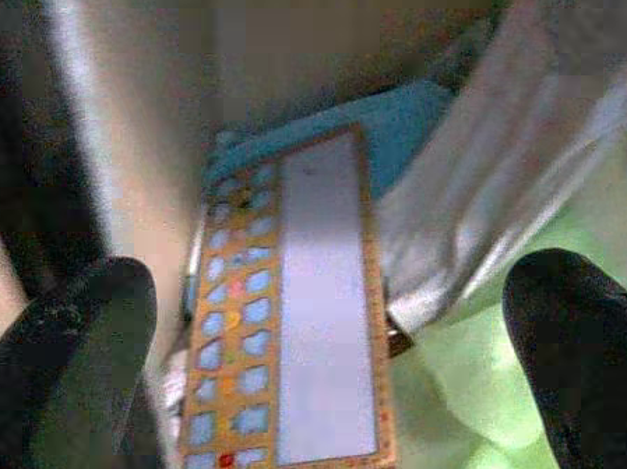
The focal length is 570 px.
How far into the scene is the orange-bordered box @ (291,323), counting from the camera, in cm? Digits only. 51.1
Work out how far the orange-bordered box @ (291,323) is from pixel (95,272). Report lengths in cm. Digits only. 42.9
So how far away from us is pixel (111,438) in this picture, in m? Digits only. 0.082
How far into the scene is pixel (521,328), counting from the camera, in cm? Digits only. 9.8
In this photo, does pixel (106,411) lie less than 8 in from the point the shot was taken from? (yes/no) yes
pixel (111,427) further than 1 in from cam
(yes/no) yes
